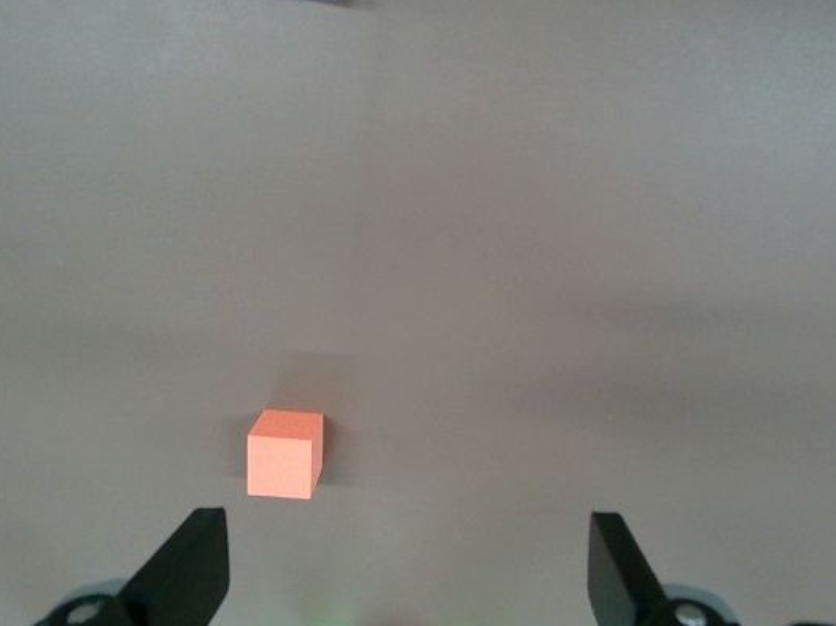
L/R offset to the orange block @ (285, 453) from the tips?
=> left by 144 mm
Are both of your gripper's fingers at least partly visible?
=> Yes, both are partly visible
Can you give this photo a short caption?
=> Lone block on a grey surface
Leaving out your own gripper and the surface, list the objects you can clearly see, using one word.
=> Cube
